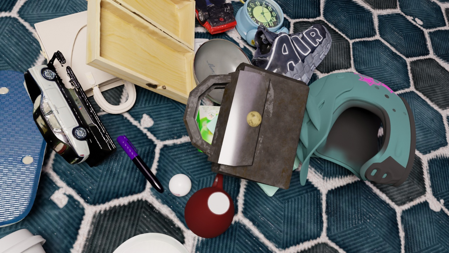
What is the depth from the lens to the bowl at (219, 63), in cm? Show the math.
Opposite edges: (242, 50), (207, 97)
Actual size parallel to the image plane ≈ 12.3 cm
Apparent size = sqrt((242 - 207)^2 + (97 - 50)^2) = 59 px
Focal length ≈ 320 px
Depth = focal length * actual size / apparent size = 320 * 12.3 / 59 = 66.7 cm
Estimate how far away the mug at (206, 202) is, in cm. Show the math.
Opposite edges: (217, 174), (216, 236)
Actual size parallel to the image plane ≈ 10.7 cm
Apparent size = sqrt((217 - 216)^2 + (236 - 174)^2) = 62 px
Depth = focal length * actual size / apparent size = 320 * 10.7 / 62 = 55.2 cm
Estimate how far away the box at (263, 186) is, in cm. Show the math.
Opposite edges: (213, 117), (279, 188)
Actual size parallel to the image plane ≈ 18.8 cm
Apparent size = sqrt((279 - 213)^2 + (188 - 117)^2) = 97 px
Depth = focal length * actual size / apparent size = 320 * 18.8 / 97 = 62.0 cm
